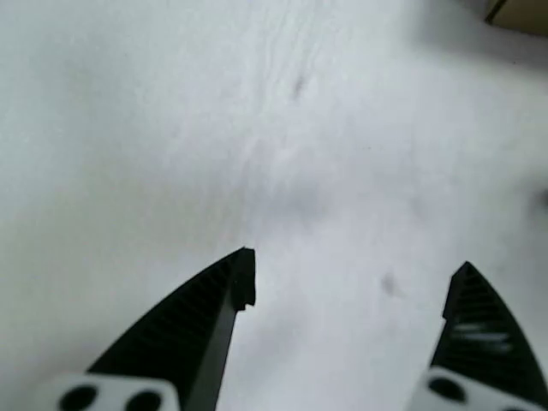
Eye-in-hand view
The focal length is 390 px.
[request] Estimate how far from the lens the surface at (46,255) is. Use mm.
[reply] 194mm
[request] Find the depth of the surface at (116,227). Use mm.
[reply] 193mm
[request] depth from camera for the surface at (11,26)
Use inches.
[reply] 8.6in
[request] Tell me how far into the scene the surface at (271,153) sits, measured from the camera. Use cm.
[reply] 19.4cm
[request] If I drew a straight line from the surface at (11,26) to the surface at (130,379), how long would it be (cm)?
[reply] 23.1cm
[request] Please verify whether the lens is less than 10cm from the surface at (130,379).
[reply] yes
